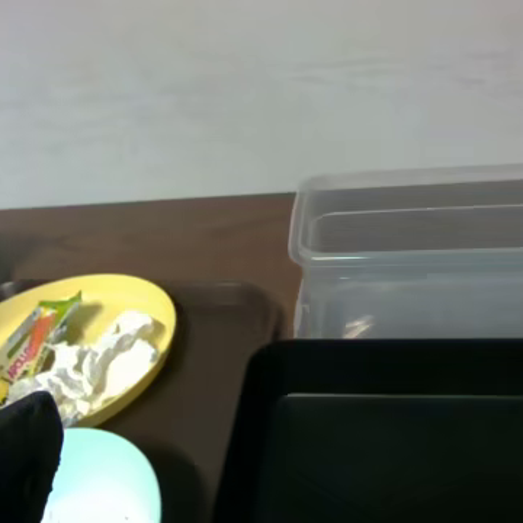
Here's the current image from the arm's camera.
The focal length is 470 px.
which way to nudge the arm for the light blue bowl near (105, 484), left or right
Format: JSON
Answer: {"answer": "left"}
Can you tell how far the light blue bowl is from the camera (centimeters)? Format: JSON
Answer: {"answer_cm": 25.4}
Are my fingertips within 54 centimeters of the round yellow plate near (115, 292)? Format: JSON
Answer: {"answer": true}
